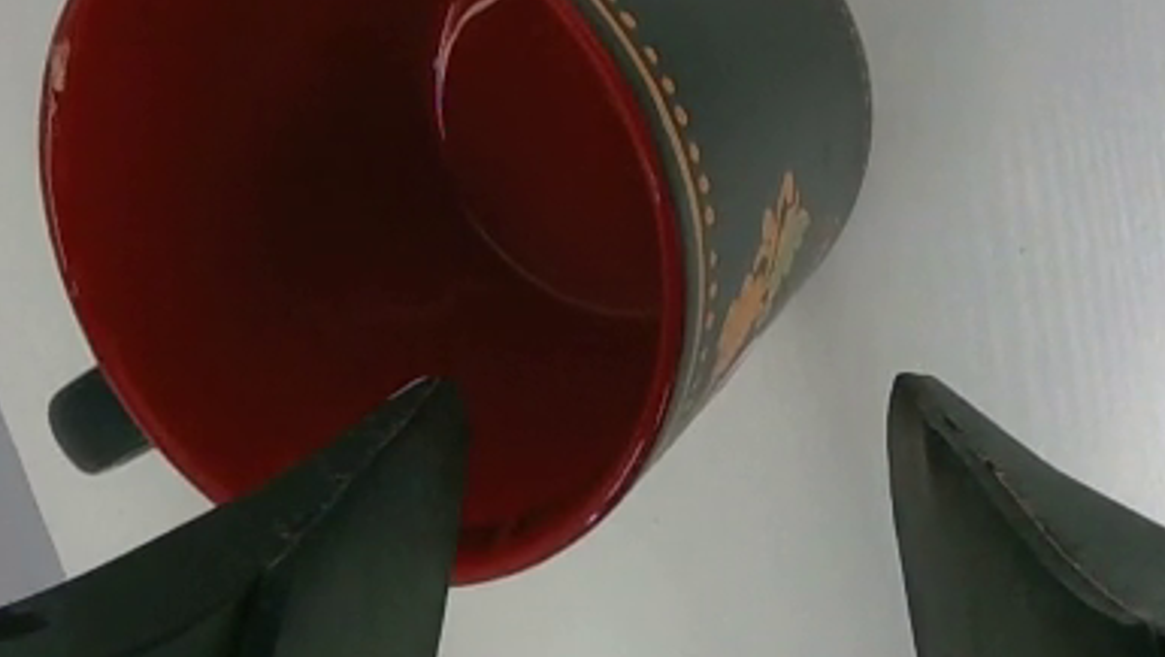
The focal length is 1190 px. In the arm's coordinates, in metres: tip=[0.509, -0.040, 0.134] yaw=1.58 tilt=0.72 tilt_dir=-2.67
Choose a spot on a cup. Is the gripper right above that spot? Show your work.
Cup: at (512, 131)
Spot straight below the gripper: (679, 402)
Offset right in the picture ≈ -0.077 m
Offset up in the picture ≈ 0.020 m
Picture right, in the arm's axes = (cos(yaw), sin(yaw)) = (cos(1.58), sin(1.58)) = (-0.009, 1.000)
Picture up, in the arm's axes = (-sin(yaw), cos(yaw)) = (-1.000, -0.009)
Move = offset right * picture right + offset up * picture up = -0.077 * (-0.009, 1.000) + 0.020 * (-1.000, -0.009) = (-0.019, -0.077) m
Goal = tip + move = (0.509, -0.040) + (-0.019, -0.077) = (0.490, -0.117) m
Length of the move = sqrt((-0.019)^2 + (-0.077)^2) = 0.079 m
Lined up (within 0.02 m)? 0.079 >= 0.02, so no
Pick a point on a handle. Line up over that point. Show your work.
Handle: at (95, 434)
Spot straight below the gripper: (679, 402)
Offset right in the picture ≈ -0.112 m
Offset up in the picture ≈ -0.023 m
Picture right, in the arm's axes = (cos(yaw), sin(yaw)) = (cos(1.58), sin(1.58)) = (-0.009, 1.000)
Picture up, in the arm's axes = (-sin(yaw), cos(yaw)) = (-1.000, -0.009)
Move = offset right * picture right + offset up * picture up = -0.112 * (-0.009, 1.000) + (-0.023) * (-1.000, -0.009) = (0.024, -0.112) m
Goal = tip + move = (0.509, -0.040) + (0.024, -0.112) = (0.533, -0.152) m
Length of the move = sqrt(0.024^2 + (-0.112)^2) = 0.115 m
Lined up already (within 0.02 m)? 0.115 >= 0.02, so no
